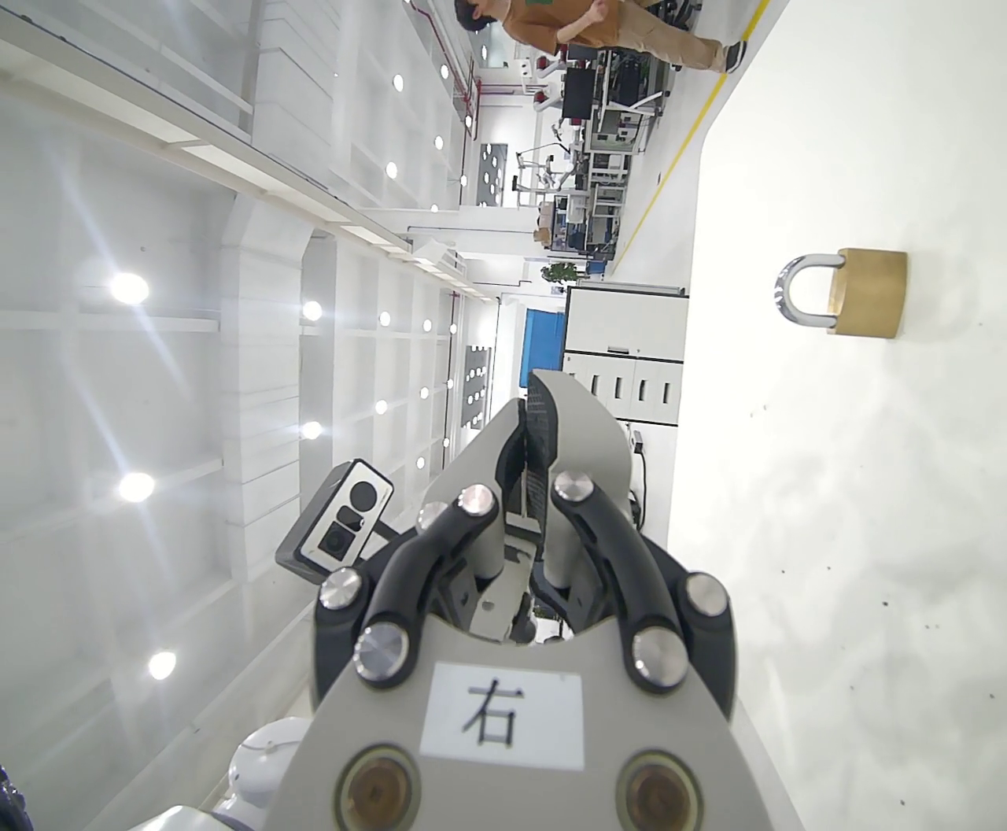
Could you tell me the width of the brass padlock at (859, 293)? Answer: 4.3 centimetres.
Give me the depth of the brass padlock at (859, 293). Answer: 17.7 centimetres.
